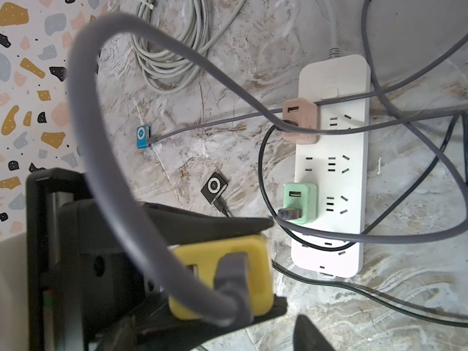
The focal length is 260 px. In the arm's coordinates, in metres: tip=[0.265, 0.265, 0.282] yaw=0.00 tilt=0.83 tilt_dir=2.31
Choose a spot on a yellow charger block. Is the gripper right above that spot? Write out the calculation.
Yellow charger block: pixel (261, 272)
Where the gripper would land: (216, 329)
Offset right in the picture ~ 0.014 m
Offset up in the picture ~ 0.019 m
Picture right, in the arm's axes = (cos(yaw), sin(yaw)) = (cos(0.00), sin(0.00)) = (1.000, 0.000)
Picture up, in the arm's axes = (-sin(yaw), cos(yaw)) = (0.000, 1.000)
Move = offset right * picture right + offset up * picture up = 0.014 * (1.000, 0.000) + 0.019 * (0.000, 1.000) = (0.014, 0.019) m
Goal = tip + move = (0.265, 0.265) + (0.014, 0.019) = (0.279, 0.284) m
Distance to move = sqrt(0.014**2 + 0.019**2) = 0.024 m
Lined up (within 0.02 m)? 0.024 >= 0.02, so no
